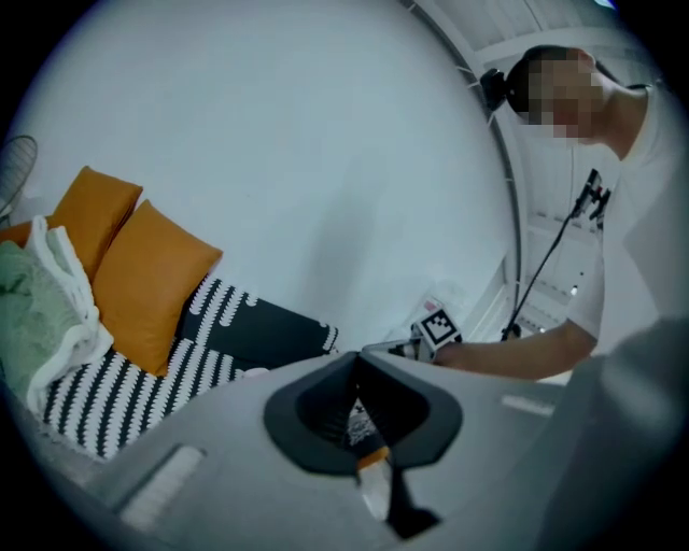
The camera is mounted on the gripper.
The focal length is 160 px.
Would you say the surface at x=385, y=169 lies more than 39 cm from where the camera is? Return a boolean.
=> True
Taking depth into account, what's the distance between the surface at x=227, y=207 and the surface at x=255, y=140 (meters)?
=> roughly 0.302 m
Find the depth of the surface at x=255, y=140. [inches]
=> I'd say 19.5 in.
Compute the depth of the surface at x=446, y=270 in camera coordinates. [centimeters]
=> Roughly 131.7 cm from the viewpoint.
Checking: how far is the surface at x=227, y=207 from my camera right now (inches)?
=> Estimated at 21.7 in.
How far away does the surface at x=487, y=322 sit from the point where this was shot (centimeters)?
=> Approximately 249.4 cm.
